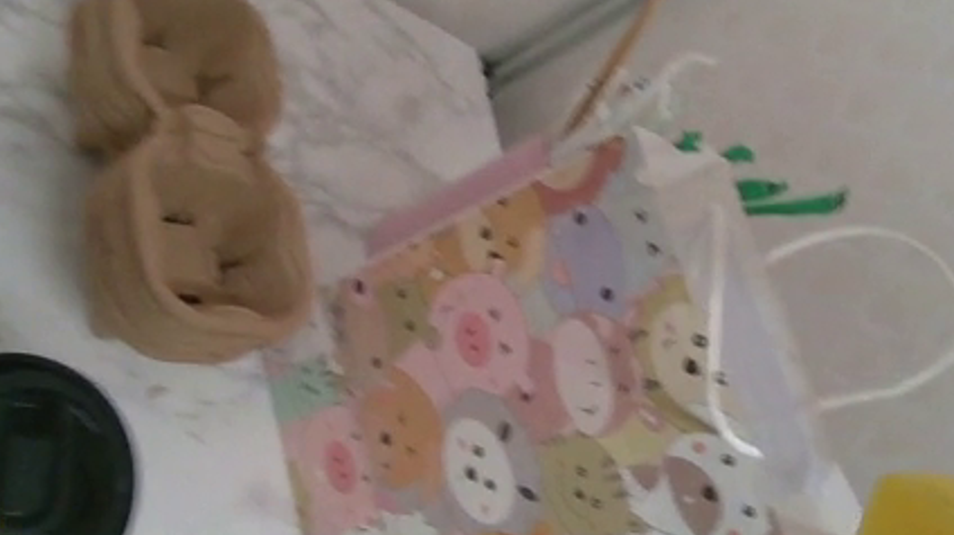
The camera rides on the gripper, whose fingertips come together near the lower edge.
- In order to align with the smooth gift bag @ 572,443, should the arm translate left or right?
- right
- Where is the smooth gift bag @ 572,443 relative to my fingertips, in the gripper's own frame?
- right 6.7 centimeters / down 20.0 centimeters / forward 22.8 centimeters
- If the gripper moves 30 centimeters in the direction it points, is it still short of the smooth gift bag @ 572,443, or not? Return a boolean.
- false
